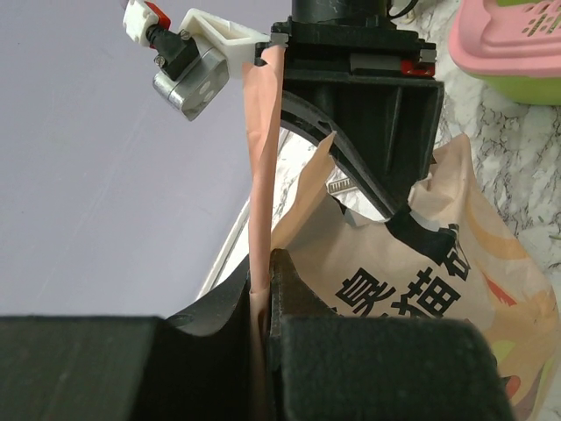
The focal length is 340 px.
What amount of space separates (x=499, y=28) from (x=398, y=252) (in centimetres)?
25.8

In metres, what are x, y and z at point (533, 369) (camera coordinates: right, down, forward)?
(0.144, 0.089, 0.196)

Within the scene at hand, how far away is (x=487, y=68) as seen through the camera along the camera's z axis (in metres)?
0.301

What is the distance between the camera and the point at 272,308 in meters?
0.086

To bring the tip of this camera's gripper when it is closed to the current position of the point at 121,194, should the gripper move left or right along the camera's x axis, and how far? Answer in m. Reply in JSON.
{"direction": "left", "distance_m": 0.249}

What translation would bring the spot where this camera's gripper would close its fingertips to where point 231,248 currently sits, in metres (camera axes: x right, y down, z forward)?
(-0.088, 0.043, 0.485)

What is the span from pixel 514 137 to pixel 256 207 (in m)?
0.361

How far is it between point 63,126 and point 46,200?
0.107 m

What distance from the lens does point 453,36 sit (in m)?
0.341

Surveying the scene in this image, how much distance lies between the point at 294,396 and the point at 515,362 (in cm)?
21.7

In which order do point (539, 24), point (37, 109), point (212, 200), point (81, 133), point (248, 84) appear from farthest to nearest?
point (212, 200), point (81, 133), point (37, 109), point (539, 24), point (248, 84)

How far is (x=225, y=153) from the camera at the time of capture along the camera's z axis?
25.07 inches

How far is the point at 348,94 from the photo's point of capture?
0.613ft

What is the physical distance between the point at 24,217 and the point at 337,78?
0.490 m

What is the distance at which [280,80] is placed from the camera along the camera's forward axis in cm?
9.3

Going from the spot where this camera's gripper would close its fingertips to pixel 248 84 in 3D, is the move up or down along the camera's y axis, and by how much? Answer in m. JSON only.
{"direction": "up", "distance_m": 0.055}

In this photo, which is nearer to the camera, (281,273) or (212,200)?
(281,273)

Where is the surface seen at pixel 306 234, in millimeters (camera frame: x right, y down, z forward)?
(10, 8, 150)

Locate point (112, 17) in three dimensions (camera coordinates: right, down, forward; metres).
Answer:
(-0.249, -0.288, 0.494)

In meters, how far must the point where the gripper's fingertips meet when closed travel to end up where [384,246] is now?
0.059

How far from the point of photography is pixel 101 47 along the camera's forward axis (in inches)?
19.36

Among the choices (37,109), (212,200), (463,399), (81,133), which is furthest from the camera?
(212,200)

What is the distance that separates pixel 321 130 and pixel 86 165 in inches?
17.41

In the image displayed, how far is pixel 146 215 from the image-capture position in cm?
56.8

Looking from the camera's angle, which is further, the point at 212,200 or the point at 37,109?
the point at 212,200

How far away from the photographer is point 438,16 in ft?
1.672

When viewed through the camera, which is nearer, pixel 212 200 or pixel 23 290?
pixel 23 290
